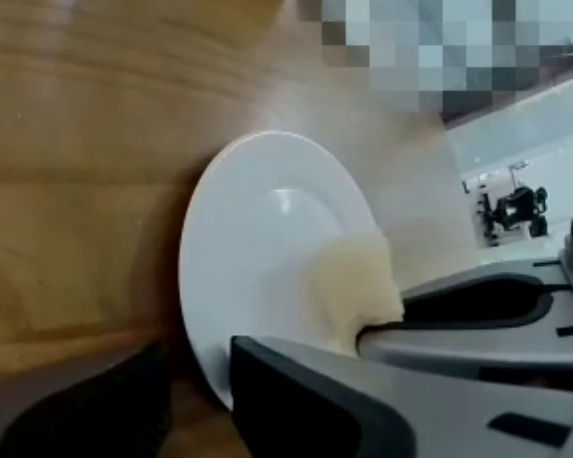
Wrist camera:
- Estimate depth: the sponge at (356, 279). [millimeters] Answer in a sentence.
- The distance between the lens and the sponge at (356, 279) is 154 mm.
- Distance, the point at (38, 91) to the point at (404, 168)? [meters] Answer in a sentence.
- The actual distance between the point at (38, 91) and the point at (404, 168) is close to 0.323 m.
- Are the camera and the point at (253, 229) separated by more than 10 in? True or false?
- False
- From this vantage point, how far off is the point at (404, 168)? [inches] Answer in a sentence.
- In camera coordinates, the point at (404, 168) has a depth of 12.6 in.
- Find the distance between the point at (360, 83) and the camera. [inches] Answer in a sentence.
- In this image, the depth of the point at (360, 83) is roughly 11.5 in.
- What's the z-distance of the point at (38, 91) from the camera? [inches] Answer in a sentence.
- The point at (38, 91) lies at roughly 3.1 in from the camera.
